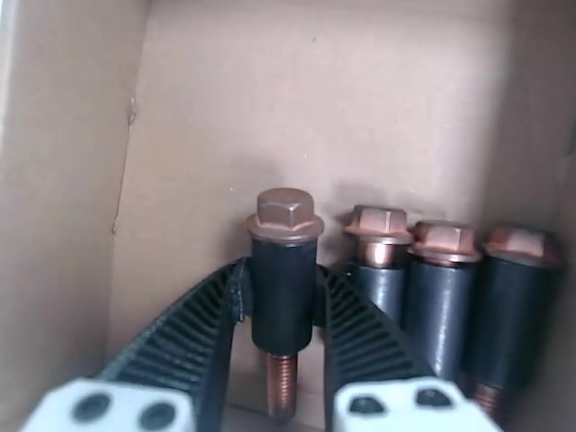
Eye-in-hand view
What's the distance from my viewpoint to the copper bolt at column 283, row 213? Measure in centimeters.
11.3cm
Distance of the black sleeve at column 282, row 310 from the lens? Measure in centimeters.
12.1cm
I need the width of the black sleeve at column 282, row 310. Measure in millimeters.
19mm
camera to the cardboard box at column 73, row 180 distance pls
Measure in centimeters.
13.1cm
